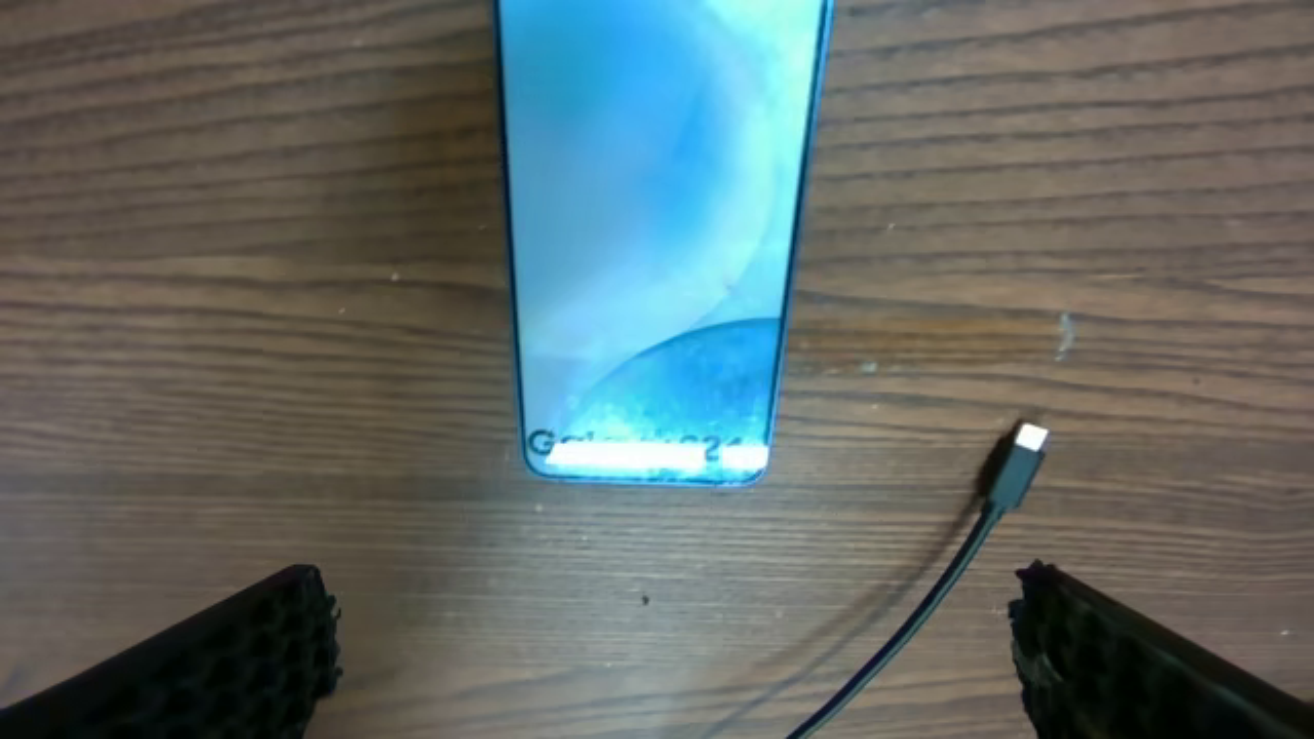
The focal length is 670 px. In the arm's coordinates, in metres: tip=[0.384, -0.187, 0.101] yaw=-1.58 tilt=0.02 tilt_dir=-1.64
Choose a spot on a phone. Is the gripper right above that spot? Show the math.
Phone: at (664, 89)
Spot straight below the gripper: (647, 335)
Error right in the picture ≈ 0.003 m
Error up in the picture ≈ 0.063 m
Picture right, in the arm's axes = (cos(yaw), sin(yaw)) = (cos(-1.58), sin(-1.58)) = (-0.009, -1.000)
Picture up, in the arm's axes = (-sin(yaw), cos(yaw)) = (1.000, -0.009)
Move = error right · picture right + error up · picture up = 0.003 · (-0.009, -1.000) + 0.063 · (1.000, -0.009) = (0.063, -0.004) m
Target = tip + move = (0.384, -0.187) + (0.063, -0.004) = (0.447, -0.191) m
Distance to move = √(0.063² + (-0.004)²) = 0.063 m
Lined up (within 0.02 m)? 0.063 ≥ 0.02, so no
